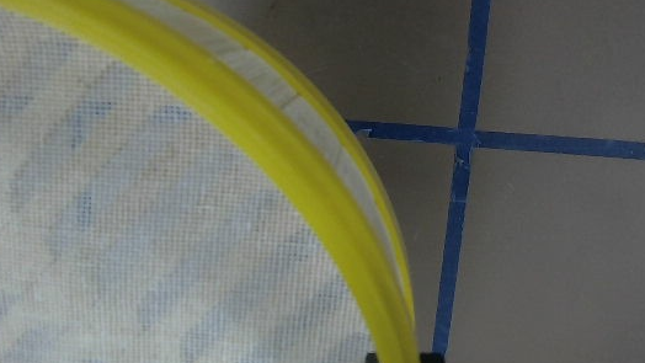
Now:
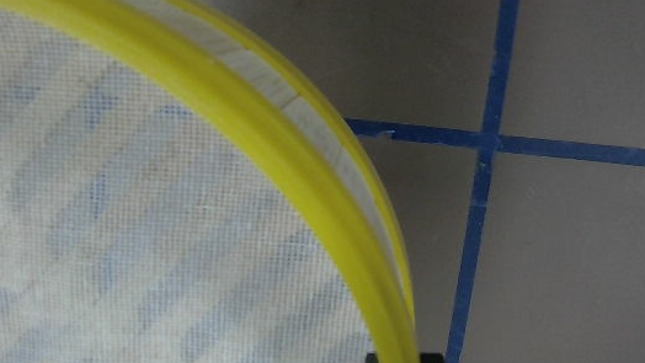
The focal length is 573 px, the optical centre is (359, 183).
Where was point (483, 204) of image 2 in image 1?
[462, 200]
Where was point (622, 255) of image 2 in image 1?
[604, 248]
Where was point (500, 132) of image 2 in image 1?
[476, 127]
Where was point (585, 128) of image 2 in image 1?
[561, 122]
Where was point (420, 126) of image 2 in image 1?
[397, 123]
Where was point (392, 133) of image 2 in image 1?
[369, 131]
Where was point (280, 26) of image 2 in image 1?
[255, 28]
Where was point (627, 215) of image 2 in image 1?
[607, 208]
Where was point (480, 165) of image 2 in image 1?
[458, 161]
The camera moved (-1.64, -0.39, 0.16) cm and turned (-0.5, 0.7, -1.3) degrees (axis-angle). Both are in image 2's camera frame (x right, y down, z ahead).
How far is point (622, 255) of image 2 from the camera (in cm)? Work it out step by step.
Match in image 1: (604, 248)
Lens distortion: small
Corrected for the turn = (604, 248) rotated by (0.5, -0.7, 1.3) degrees = (594, 248)
Parallax in x = 594 - 622 = -28 px
Pixels from centre = 594 - 359 = 235 px
Depth = (focal length · move right - pixels from centre · move ahead) / parallax = (573 · (-1.64) - 235 · 0.16) / (-28) = (-939.72 - 37.6) / (-28) = -977.32 / (-28) = 34.9 cm
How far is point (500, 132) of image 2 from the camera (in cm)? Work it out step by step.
Match in image 1: (476, 127)
Lens distortion: small
Corrected for the turn = (476, 127) rotated by (0.5, -0.7, 1.3) degrees = (470, 125)
Parallax in x = 470 - 500 = -30 px
Pixels from centre = 470 - 359 = 111 px
Depth = (focal length · move right - pixels from centre · move ahead) / parallax = (573 · (-1.64) - 111 · 0.16) / (-30) = (-939.72 - 17.76) / (-30) = -957.48 / (-30) = 31.9 cm
